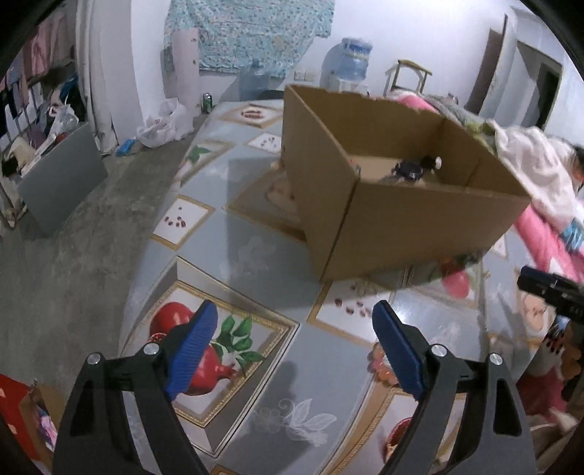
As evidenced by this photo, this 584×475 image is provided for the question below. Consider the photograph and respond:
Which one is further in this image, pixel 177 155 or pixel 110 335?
pixel 177 155

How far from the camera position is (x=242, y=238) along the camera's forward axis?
0.727 feet

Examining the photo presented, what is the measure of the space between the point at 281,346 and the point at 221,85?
2036 millimetres

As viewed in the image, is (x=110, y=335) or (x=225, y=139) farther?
(x=110, y=335)

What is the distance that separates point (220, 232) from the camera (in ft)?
0.734

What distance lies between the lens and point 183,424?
0.372 feet

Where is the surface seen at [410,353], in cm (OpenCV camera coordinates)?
(4.5, 4.0, 7.0)

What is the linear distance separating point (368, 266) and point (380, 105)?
0.819 feet

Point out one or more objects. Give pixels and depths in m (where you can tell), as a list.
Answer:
- dark watch (412, 170): 0.311 m
- white cover (536, 161)
- open cardboard box (402, 212): 0.132 m
- water dispenser (347, 62)
- patterned mat (256, 256): 0.211 m
- grey board (62, 179)

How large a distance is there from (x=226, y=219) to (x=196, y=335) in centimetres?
16.6

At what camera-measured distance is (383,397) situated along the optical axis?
13.9cm

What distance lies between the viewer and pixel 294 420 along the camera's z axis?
127mm

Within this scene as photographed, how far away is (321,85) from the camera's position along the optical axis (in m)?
1.619

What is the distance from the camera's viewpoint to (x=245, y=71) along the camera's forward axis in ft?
4.357

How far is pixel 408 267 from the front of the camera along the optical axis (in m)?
0.217

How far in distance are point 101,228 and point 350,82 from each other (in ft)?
6.374

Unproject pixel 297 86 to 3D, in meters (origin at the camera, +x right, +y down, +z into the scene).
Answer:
(0.007, -0.203, 0.234)

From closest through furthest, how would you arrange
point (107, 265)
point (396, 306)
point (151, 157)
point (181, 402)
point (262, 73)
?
point (181, 402), point (396, 306), point (107, 265), point (151, 157), point (262, 73)
